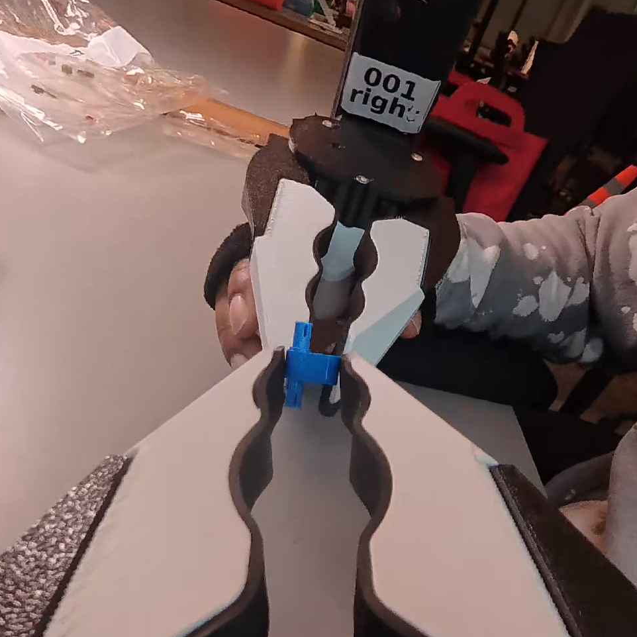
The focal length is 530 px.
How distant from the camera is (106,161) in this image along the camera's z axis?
523mm

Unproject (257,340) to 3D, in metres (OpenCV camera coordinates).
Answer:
(-0.025, 0.012, 0.218)

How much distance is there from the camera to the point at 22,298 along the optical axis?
0.311 metres

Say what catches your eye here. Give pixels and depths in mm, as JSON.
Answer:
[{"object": "blue block", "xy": [306, 373], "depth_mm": 143}]

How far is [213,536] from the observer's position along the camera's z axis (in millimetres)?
75

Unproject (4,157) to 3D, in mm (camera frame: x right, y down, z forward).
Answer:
(-255, -121, 460)

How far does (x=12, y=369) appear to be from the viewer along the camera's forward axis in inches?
10.26

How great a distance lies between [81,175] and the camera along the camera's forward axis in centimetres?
48.0

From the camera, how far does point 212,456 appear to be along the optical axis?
3.66 inches

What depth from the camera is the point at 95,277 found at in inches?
13.92

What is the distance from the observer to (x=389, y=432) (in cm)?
10.1
